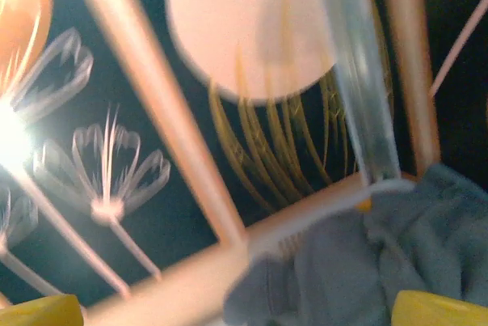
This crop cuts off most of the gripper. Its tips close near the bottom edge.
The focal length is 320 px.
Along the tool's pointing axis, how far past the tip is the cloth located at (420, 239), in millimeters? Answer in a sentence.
The forward offset of the cloth located at (420, 239) from the gripper's fingertips along the tool axis is 174 millimeters.
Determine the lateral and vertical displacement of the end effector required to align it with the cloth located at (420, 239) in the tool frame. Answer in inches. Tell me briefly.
Move 6.8 inches to the right and 3.8 inches down.
